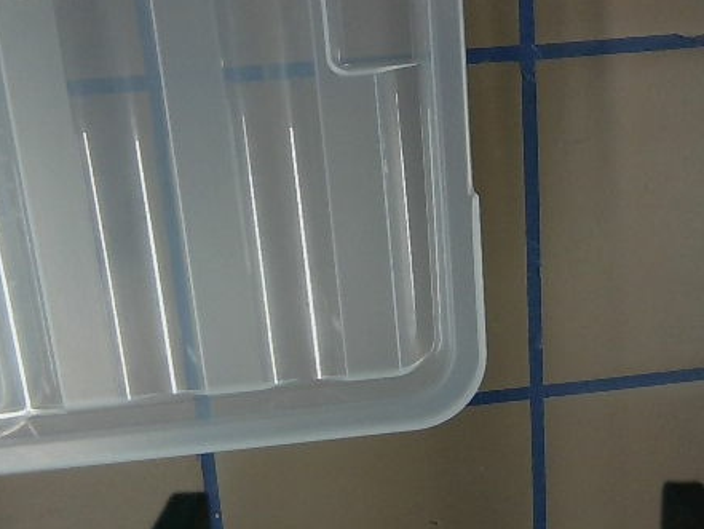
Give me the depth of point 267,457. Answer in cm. 54 cm
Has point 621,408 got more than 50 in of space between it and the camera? No
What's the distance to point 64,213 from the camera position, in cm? 49 cm
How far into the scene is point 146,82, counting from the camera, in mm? 475 mm
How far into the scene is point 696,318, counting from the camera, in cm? 53 cm
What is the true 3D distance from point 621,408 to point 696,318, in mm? 85 mm
